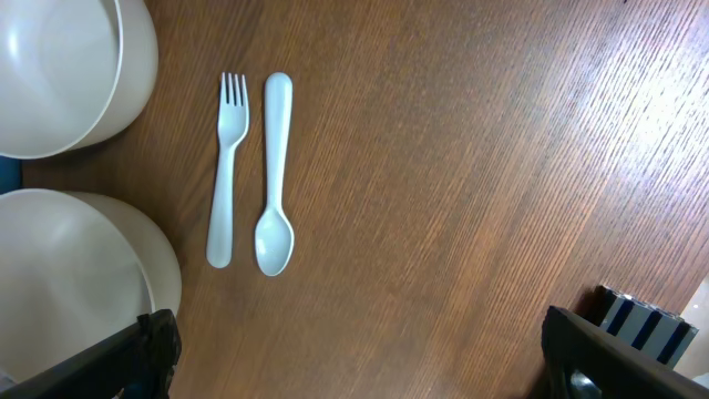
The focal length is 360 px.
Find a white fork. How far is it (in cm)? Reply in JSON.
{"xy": [227, 166], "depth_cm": 29.3}
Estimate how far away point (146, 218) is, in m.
0.30
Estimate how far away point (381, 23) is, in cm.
26.7
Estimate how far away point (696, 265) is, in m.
0.26
